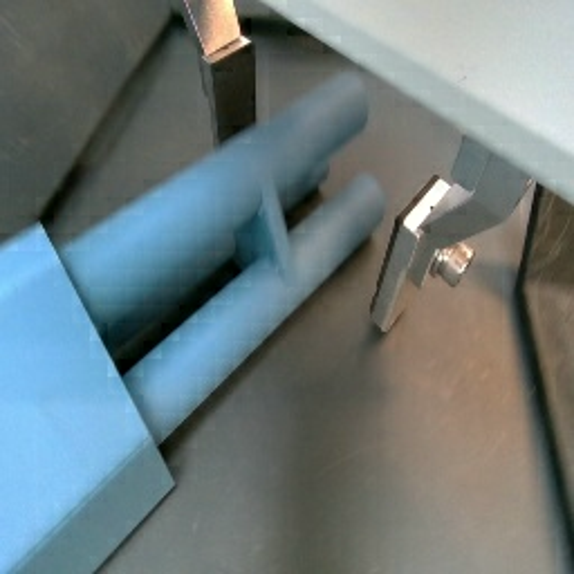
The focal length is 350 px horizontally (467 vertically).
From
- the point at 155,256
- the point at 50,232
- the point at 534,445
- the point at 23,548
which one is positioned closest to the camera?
the point at 23,548

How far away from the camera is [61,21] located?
182 mm

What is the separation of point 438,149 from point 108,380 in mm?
177

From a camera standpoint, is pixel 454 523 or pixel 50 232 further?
pixel 50 232

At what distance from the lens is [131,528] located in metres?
0.100

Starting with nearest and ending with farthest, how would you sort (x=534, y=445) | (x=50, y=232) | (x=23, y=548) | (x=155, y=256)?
1. (x=23, y=548)
2. (x=155, y=256)
3. (x=534, y=445)
4. (x=50, y=232)

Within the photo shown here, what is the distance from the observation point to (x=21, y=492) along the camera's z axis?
0.071 m

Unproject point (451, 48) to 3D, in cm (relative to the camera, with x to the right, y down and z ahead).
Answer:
(2.9, -3.1, 5.9)

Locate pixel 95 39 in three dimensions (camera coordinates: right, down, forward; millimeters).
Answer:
(-104, -106, 195)

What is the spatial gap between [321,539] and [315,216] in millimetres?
83

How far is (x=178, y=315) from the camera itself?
13.9cm

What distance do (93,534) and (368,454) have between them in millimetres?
80

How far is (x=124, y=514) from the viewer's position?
0.306ft

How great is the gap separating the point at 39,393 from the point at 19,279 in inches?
0.73

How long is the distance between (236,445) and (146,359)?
0.117 feet

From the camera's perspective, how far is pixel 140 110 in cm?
20.5

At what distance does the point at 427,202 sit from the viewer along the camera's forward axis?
113 mm

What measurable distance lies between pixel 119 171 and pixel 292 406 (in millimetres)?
130

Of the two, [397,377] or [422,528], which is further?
[397,377]

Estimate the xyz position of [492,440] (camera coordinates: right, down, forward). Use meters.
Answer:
(0.070, 0.037, 0.114)

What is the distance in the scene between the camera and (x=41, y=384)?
7.4cm

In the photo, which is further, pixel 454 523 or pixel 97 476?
pixel 454 523

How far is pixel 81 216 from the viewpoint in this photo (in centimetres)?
16.5
